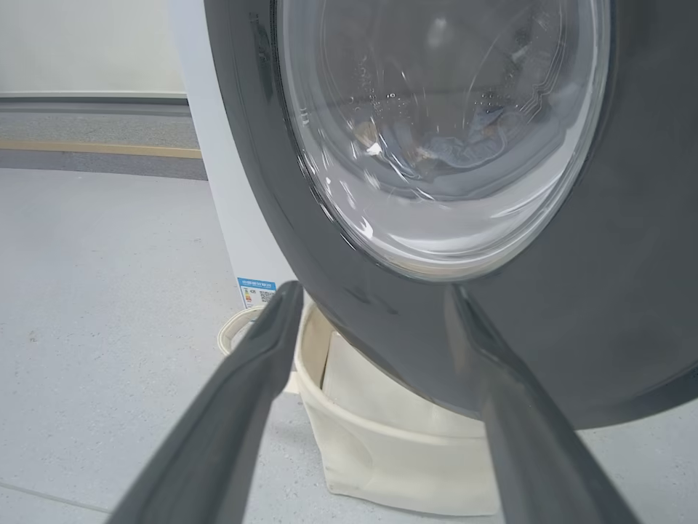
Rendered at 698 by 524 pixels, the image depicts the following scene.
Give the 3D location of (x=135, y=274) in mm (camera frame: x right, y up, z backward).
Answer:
(-522, -29, -927)

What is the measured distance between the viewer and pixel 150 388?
25.70 inches

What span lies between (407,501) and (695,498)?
40.8 cm

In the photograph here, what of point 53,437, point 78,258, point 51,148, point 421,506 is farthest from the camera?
point 51,148

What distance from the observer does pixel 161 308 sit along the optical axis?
0.820 metres

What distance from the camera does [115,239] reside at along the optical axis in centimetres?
106.0

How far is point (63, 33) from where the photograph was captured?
137.8 cm

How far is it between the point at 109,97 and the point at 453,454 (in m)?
1.833

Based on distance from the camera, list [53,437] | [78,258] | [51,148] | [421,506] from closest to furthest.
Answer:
1. [421,506]
2. [53,437]
3. [78,258]
4. [51,148]

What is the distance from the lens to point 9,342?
76.1cm

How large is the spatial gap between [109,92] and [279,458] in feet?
5.358

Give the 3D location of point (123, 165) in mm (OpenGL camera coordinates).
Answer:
(-884, 380, -1473)

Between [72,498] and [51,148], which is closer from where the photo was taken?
[72,498]

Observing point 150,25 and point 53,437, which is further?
point 150,25

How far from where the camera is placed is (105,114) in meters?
1.533

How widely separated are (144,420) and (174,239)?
1.863 ft

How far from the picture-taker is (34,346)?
2.463 ft

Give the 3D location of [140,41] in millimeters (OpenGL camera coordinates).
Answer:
(-770, 815, -1349)

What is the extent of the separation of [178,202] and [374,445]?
1.117 metres

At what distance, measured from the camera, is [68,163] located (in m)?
1.465

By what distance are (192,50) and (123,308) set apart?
2.072 ft

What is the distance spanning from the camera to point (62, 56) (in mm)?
1438

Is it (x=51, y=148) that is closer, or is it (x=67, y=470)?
(x=67, y=470)
